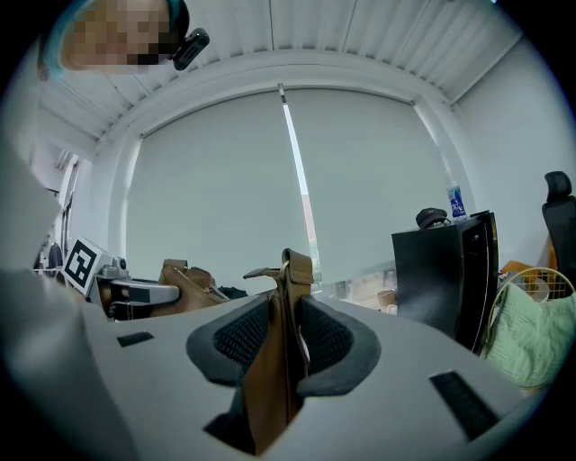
Query: Need the farther of the spot at (305, 157) and the folded brown strap seen at (286, 311) from the camera.
Result: the spot at (305, 157)
Query: Need the farther of the spot at (259, 312) and the spot at (183, 257) from the camera.
Result: the spot at (183, 257)
Query: how far is the spot at (249, 283) from the folded brown strap seen at (286, 311) in real life
Measure in cm. Roughly is fine.
Result: 84 centimetres
Query: Under 100 centimetres from the camera, the spot at (335, 260)? Answer yes or no.
Result: yes
Query: Could you estimate how far the spot at (279, 140) is from the camera (cm)? Roughly is fine.
Result: 94 centimetres
Query: What's the camera's distance to the spot at (249, 283) (cm)? Roughly is fine.
Result: 84 centimetres
Query: The spot at (277, 156) is how far from the spot at (335, 260) (cm)? Roughly is fine.
Result: 84 centimetres
